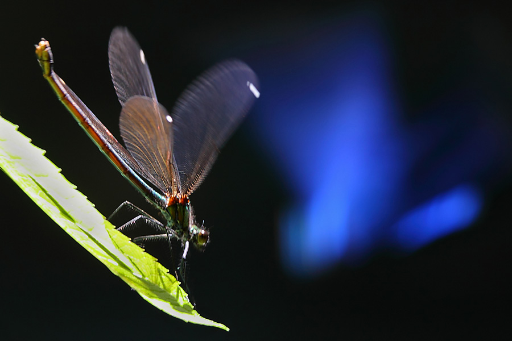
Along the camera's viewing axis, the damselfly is 11.6 cm out.
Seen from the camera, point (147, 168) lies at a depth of 12.6 cm.
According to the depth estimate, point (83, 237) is 7.9 cm from the camera.
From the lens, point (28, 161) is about 7.8 cm away.
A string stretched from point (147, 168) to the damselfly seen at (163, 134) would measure 1.3 cm.
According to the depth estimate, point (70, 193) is 8.0 cm from the camera.
